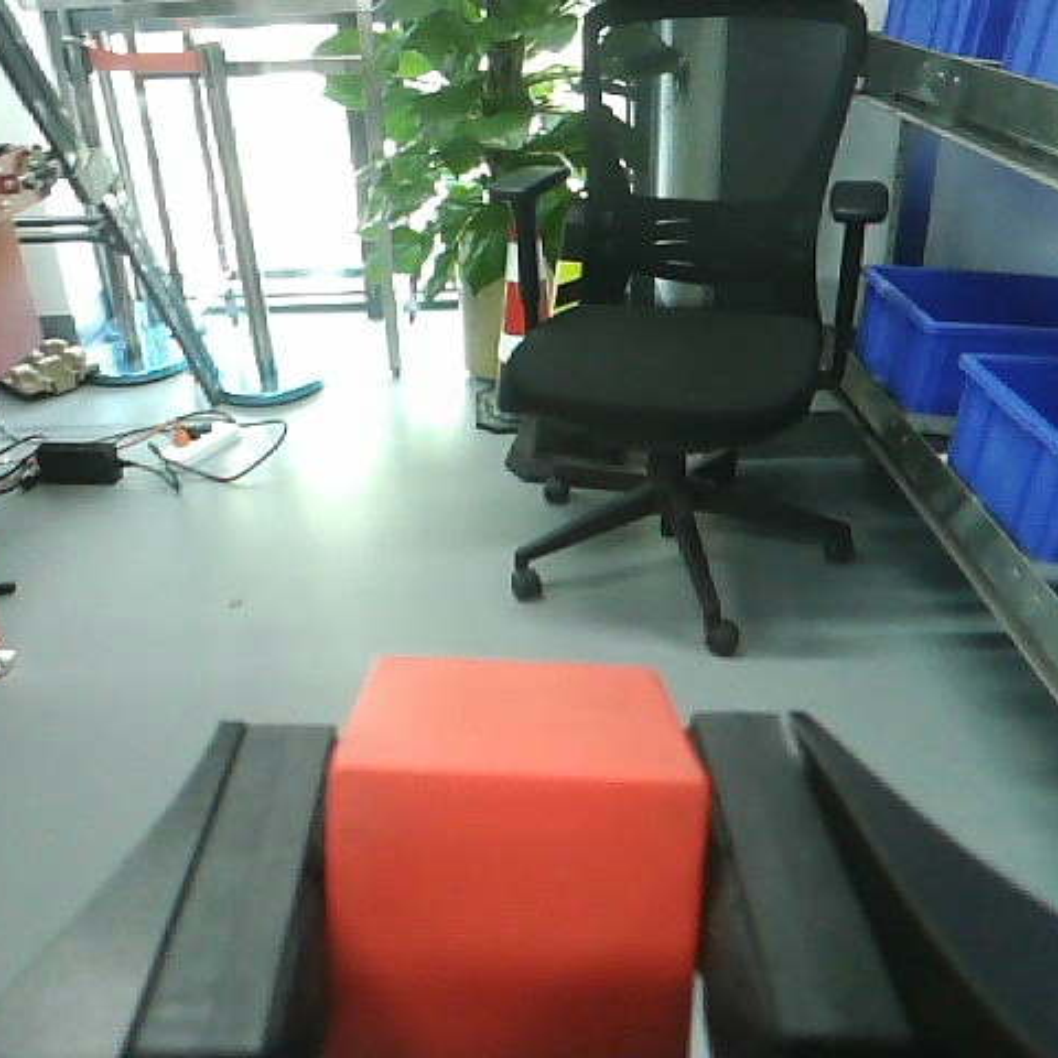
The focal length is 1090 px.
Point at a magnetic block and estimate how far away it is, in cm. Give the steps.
Pixel: (516, 814)
Edges: (327, 857), (704, 857)
Apparent size = 704 - 327 = 377 px
True size ≈ 3.0 cm
Distance = focal length * true size / apparent size = 1090 * 3.0 / 377 = 8.7 cm
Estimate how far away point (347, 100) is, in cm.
272.7
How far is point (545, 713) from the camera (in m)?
0.096
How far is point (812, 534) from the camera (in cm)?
200.2
